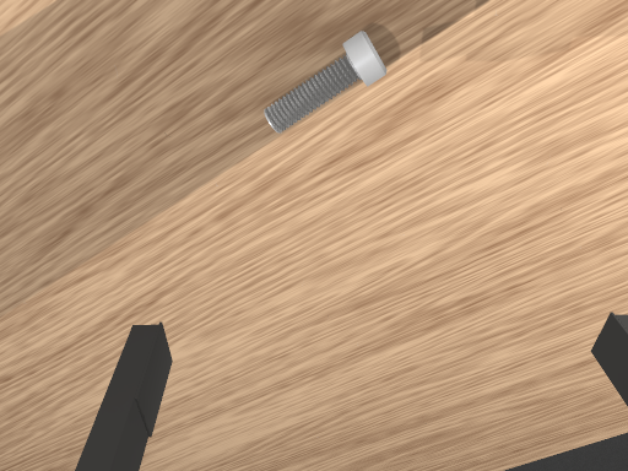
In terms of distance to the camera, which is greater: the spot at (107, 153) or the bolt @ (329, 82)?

spot at (107, 153)

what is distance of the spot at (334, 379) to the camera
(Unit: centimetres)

41

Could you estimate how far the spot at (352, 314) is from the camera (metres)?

0.36

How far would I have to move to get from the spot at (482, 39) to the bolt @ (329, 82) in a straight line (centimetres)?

9

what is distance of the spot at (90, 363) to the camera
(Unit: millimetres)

389

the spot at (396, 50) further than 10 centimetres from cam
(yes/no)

yes

